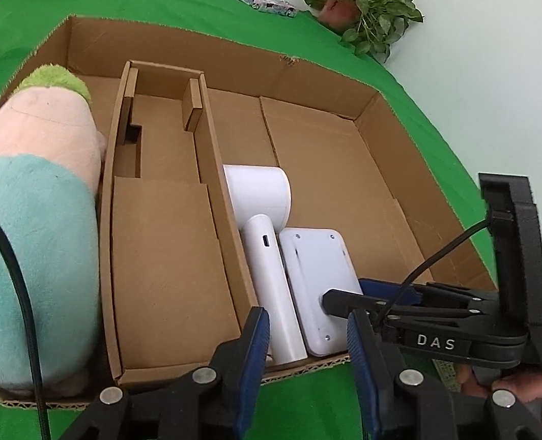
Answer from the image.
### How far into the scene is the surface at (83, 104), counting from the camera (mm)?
About 161 mm

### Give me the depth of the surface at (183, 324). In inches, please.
About 6 in

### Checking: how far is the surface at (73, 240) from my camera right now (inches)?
About 4 in

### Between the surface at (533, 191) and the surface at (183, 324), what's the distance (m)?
About 0.74 m

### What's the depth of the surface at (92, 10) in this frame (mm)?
About 418 mm

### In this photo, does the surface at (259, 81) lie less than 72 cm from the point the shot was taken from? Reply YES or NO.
YES

